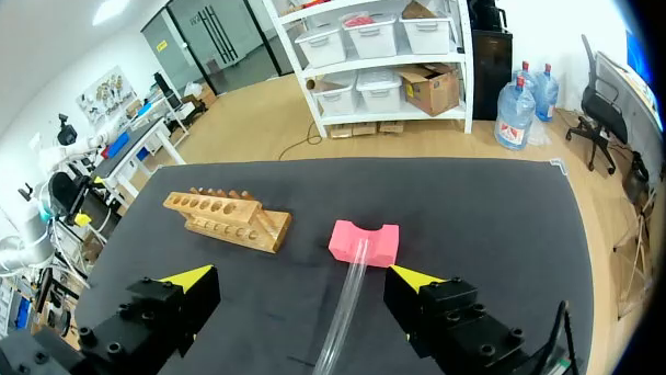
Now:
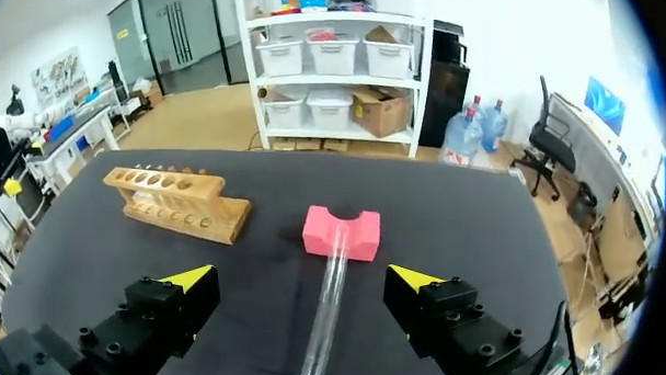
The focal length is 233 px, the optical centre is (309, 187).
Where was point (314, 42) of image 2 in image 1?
[351, 28]
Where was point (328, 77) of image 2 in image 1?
[372, 60]
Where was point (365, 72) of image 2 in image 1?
[408, 51]
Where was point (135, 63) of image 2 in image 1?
[181, 69]
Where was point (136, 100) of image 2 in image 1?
[189, 104]
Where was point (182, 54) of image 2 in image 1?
[226, 53]
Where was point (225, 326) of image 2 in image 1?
[266, 321]
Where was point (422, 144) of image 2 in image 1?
[476, 118]
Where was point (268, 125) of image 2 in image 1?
[323, 114]
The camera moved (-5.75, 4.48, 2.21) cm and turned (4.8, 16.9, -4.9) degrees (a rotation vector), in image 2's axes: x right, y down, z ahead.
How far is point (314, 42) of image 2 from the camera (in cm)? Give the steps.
Match in image 1: (351, 28)
Lens distortion: too large to triangulate
Estimated depth ≈ 116.7 cm
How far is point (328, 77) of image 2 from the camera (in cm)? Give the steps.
Match in image 1: (372, 60)
Lens distortion: too large to triangulate
Estimated depth ≈ 132.6 cm
